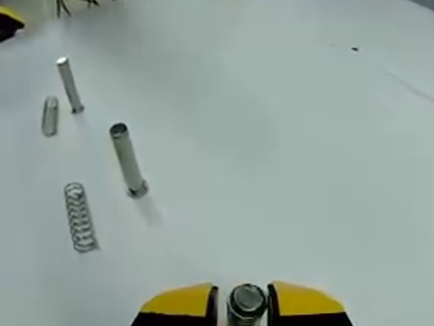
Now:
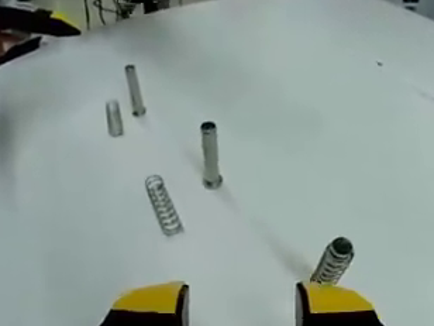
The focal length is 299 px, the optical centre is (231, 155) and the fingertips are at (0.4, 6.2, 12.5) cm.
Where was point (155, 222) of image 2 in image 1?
[69, 236]
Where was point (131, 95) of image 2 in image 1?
[67, 92]
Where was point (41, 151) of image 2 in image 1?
out of view
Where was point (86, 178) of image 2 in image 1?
[16, 183]
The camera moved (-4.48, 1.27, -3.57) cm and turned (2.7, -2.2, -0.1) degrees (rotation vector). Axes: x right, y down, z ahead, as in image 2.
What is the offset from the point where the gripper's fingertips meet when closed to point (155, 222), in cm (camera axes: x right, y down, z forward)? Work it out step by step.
Same point in image 1: (69, 236)
Lens distortion: too large to triangulate
Depth ≈ 21.8 cm
Right of the camera ≈ -5.8 cm
Down from the camera ≈ 5.1 cm
Offset = (right, down, depth) - fingertips = (-5.8, 5.1, 21.8) - (0.4, 6.2, 12.5) = (-6.2, -1.1, 9.3) cm
Would the fingertips close on that exact spot? no
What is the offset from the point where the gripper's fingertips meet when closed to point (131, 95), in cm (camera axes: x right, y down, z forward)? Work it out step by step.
Same point in image 1: (67, 92)
Lens distortion: too large to triangulate
Depth ≈ 30.6 cm
Right of the camera ≈ -10.8 cm
Down from the camera ≈ -6.5 cm
Offset = (right, down, depth) - fingertips = (-10.8, -6.5, 30.6) - (0.4, 6.2, 12.5) = (-11.2, -12.7, 18.1) cm
Would the fingertips close on that exact spot? no
